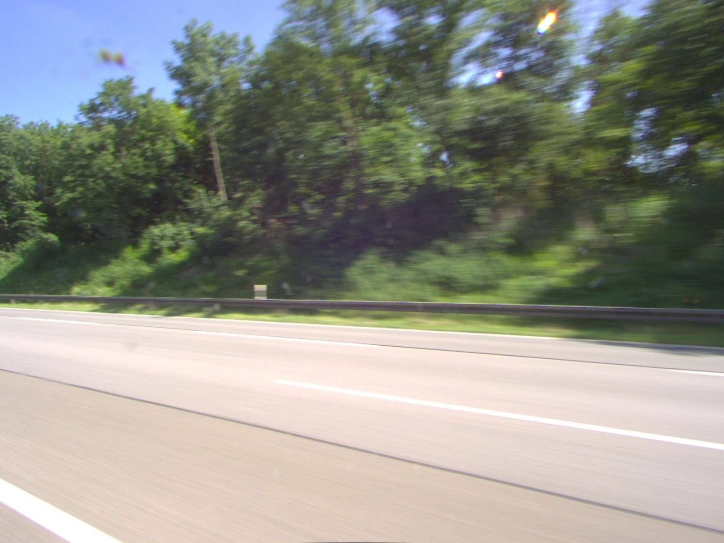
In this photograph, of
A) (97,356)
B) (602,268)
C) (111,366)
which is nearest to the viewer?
(111,366)

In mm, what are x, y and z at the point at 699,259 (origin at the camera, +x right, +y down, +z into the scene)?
(11569, -390, 15454)

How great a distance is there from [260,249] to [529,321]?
58.8ft

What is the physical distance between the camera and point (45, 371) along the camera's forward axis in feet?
23.8

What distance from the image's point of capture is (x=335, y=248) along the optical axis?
929 inches

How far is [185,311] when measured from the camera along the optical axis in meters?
20.2

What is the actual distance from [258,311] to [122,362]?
13.0m

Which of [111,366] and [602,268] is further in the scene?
[602,268]

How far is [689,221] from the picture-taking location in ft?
55.0

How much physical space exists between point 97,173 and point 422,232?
27234mm

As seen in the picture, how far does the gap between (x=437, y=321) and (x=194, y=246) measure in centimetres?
1915

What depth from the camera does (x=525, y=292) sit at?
16.7 meters

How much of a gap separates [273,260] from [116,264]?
13.8 meters

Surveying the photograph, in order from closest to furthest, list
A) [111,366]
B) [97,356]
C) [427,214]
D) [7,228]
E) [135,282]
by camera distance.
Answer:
[111,366] → [97,356] → [427,214] → [135,282] → [7,228]

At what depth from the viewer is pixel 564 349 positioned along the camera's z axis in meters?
9.80

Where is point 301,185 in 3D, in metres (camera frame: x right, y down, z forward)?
(-3.79, -5.13, 27.66)

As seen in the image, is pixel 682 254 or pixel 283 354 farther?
pixel 682 254

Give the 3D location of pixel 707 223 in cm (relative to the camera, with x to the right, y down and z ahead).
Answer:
(1247, -165, 1633)

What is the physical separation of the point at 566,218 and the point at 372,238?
30.0ft

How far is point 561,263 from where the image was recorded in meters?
17.7

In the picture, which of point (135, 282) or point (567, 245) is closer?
point (567, 245)

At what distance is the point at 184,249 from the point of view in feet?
102

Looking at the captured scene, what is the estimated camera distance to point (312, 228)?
26.2 meters
